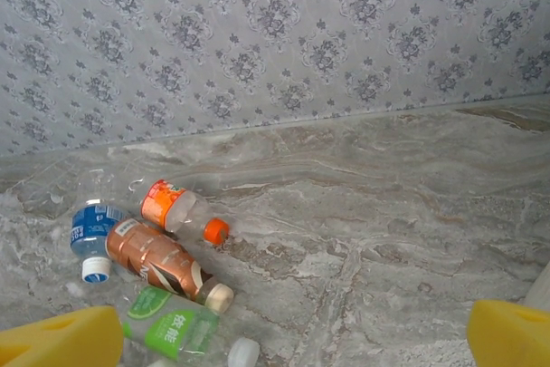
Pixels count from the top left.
In the camera view, is neither 'the gripper is left of the brown-labelled bottle at (137, 246)' nor 'the brown-labelled bottle at (137, 246) is right of the gripper' false?
A) yes
B) no
B) no
Suppose the photo fades out column by column, beginning on the right. Is the brown-labelled bottle at (137, 246) gone before the middle of the picture?
A) no
B) yes
A) no
